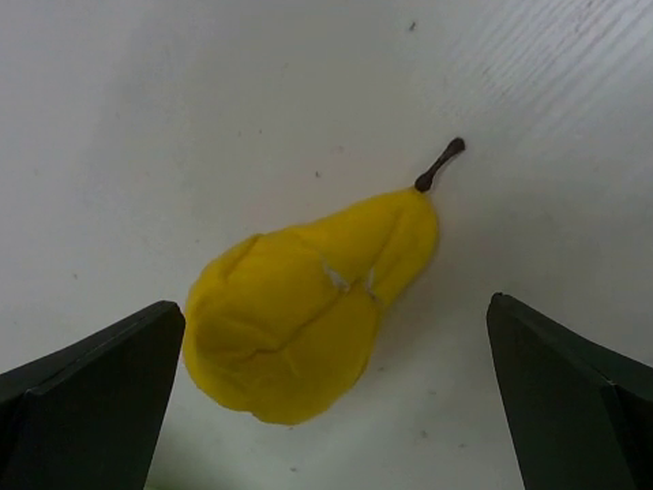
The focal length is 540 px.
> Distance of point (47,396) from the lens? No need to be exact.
Approximately 3 inches.
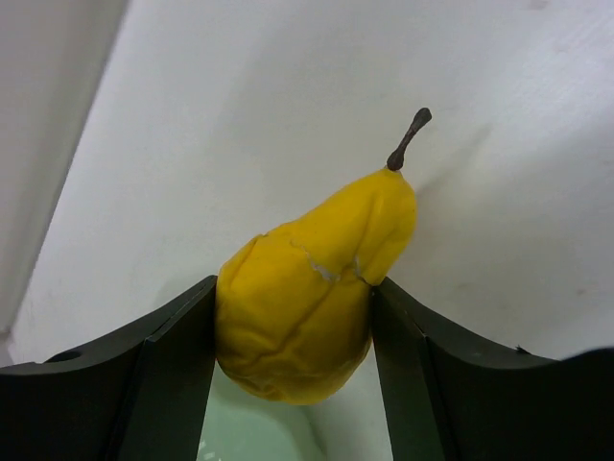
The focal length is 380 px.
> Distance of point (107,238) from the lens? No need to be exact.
Approximately 15 inches.
